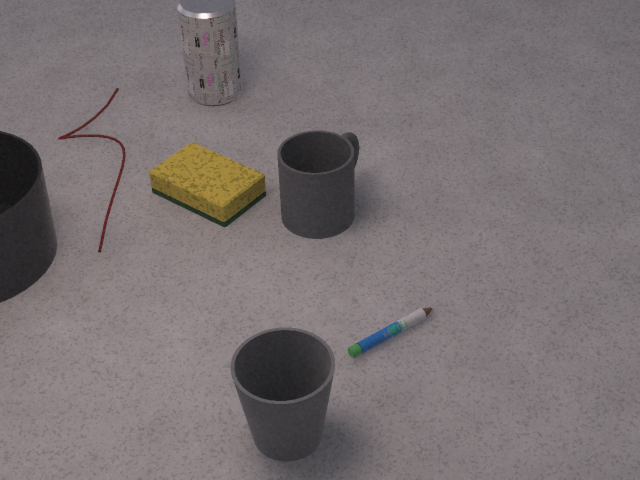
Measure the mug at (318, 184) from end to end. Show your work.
True size ≈ 11.0 cm
Endpoints: (318, 130), (318, 238)
Size in the image = 238 − 130 = 108 px
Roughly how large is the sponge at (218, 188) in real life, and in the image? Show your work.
True size ≈ 10.9 cm
Endpoints: (162, 162), (253, 205)
Size in the image = √((253 − 162)² + (205 − 162)²) = 101 px
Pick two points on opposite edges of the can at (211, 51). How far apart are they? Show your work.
True size ≈ 6.3 cm
Endpoints: (183, 54), (238, 49)
Size in the image = √((238 − 183)² + (54 − 49)²) = 55 px
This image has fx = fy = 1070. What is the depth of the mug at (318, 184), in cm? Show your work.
Depth = focal length × true size / size in the image = 1070 × 11.0 / 108 = 109.0 cm
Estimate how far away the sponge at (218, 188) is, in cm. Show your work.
Depth = focal length × true size / size in the image = 1070 × 10.9 / 101 = 115.5 cm
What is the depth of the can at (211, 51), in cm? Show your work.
Depth = focal length × true size / size in the image = 1070 × 6.3 / 55 = 122.6 cm
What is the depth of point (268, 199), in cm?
112.8
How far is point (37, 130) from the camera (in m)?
1.241
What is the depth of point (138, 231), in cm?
109.3
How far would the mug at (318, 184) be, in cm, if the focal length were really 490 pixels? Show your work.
Depth = focal length × true size / size in the image = 490 × 11.0 / 108 = 49.9 cm
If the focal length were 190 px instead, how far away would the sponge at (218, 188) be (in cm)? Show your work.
Depth = focal length × true size / size in the image = 190 × 10.9 / 101 = 20.5 cm
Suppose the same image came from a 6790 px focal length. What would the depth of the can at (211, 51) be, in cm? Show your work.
Depth = focal length × true size / size in the image = 6790 × 6.3 / 55 = 777.8 cm
